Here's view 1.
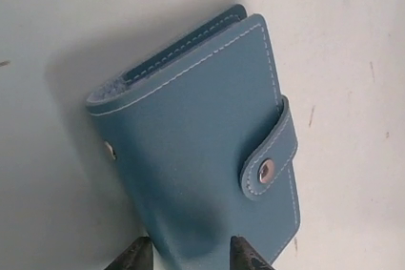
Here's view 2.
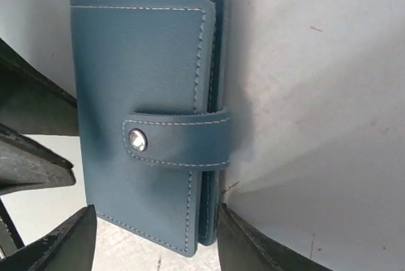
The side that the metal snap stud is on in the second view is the left.
